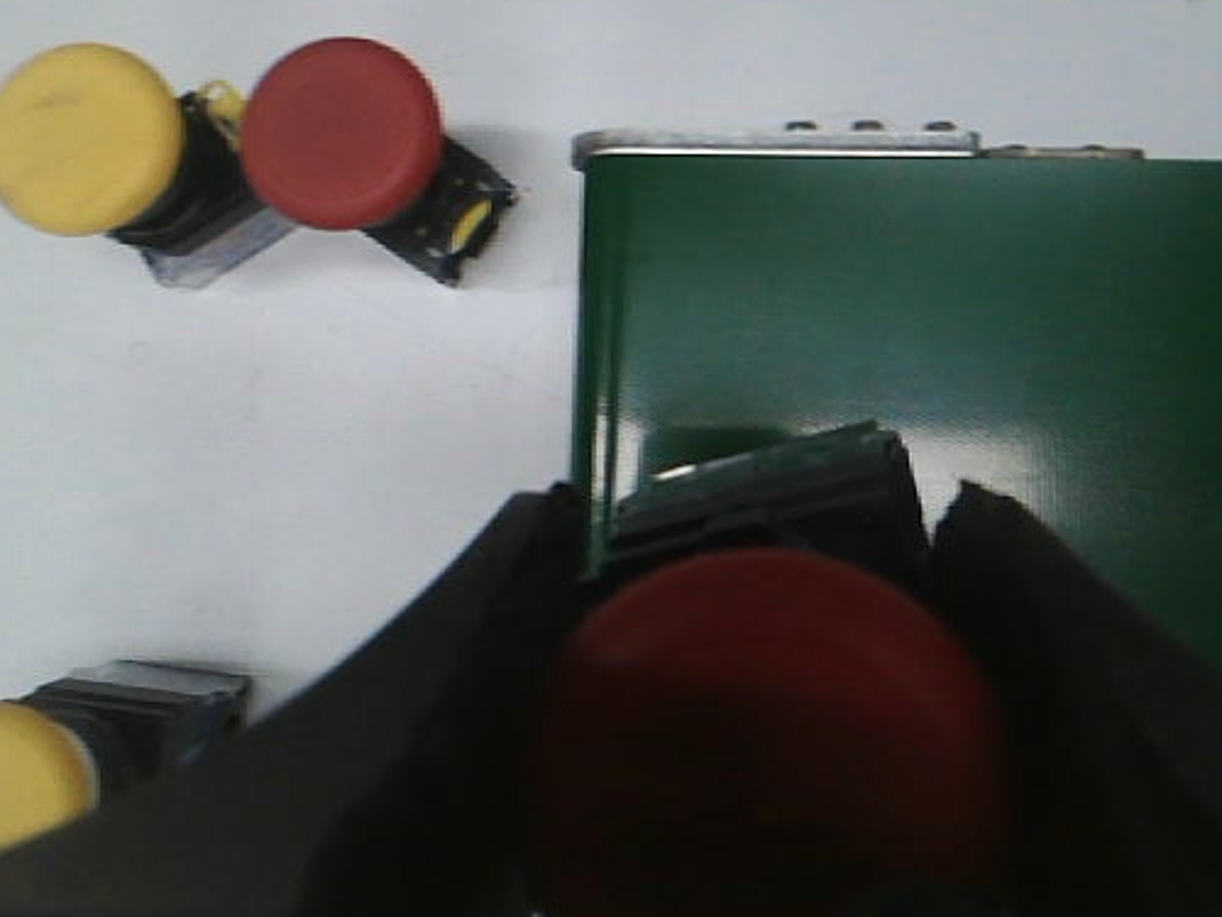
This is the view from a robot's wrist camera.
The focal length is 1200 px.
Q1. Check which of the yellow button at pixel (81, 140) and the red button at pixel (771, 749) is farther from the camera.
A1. The farther one is the yellow button.

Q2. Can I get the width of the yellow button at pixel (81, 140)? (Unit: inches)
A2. It measures about 1.4 inches.

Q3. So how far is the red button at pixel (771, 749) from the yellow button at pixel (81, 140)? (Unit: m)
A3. Just about 0.202 metres.

